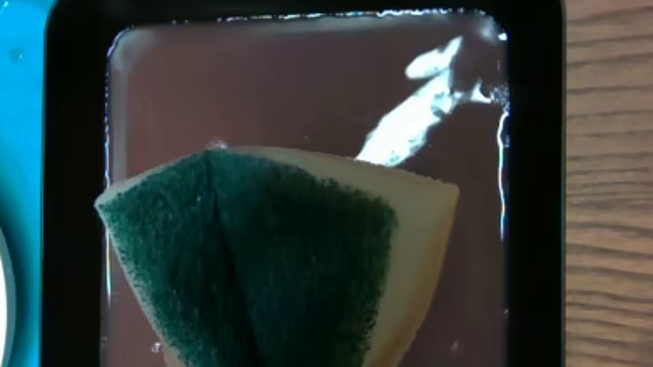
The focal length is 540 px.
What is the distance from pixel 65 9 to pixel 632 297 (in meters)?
0.25

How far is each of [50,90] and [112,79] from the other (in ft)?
0.13

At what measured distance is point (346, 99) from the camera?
232 mm

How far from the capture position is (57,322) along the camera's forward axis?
0.656ft

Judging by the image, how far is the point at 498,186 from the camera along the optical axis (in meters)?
0.23

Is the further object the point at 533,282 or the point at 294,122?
the point at 294,122

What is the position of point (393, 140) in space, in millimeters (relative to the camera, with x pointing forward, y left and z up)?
(230, -27, 17)

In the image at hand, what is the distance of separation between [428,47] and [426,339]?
0.12 meters

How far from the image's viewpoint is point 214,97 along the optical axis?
0.768 feet

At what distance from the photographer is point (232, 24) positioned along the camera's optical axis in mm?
236

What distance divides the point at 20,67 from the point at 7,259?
8.9 cm

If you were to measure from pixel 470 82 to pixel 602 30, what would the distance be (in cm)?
5.6

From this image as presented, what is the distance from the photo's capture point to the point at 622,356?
0.730 ft

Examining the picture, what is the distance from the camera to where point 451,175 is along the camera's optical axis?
22.6 cm

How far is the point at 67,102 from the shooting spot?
0.21 metres

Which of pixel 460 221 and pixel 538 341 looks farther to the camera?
pixel 460 221

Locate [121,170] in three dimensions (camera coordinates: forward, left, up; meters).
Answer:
(0.233, 0.091, 0.006)

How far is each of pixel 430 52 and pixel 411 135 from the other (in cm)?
3.5

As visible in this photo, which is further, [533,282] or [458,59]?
[458,59]

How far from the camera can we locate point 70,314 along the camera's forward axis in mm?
207

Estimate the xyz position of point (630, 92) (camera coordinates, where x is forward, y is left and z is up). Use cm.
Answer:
(23.0, -11.9, 3.6)
